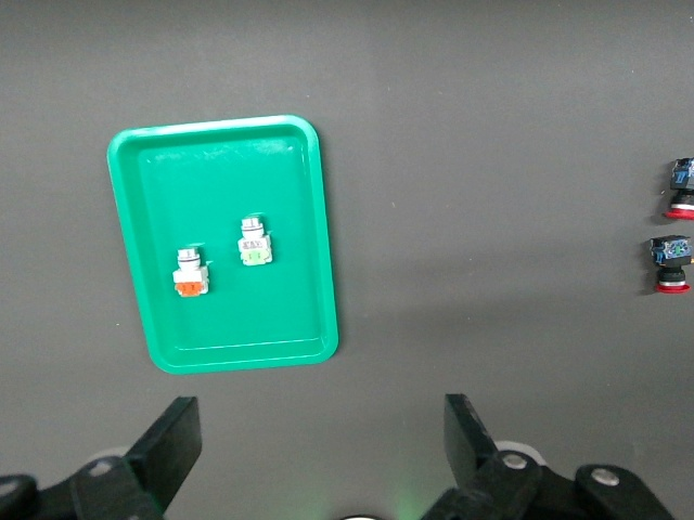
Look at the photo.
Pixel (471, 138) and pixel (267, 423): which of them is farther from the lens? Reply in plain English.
I'd go with pixel (267, 423).

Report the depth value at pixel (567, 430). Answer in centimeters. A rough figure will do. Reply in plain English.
Somewhere near 65cm.

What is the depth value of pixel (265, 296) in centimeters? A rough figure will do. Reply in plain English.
Looks like 59cm.

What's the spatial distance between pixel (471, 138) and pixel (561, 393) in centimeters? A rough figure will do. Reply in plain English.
Best guess: 40cm.

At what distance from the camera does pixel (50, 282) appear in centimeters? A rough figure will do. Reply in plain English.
58cm.

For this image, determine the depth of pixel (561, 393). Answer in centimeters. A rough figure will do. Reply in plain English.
Pixel (561, 393) sits about 63cm away.

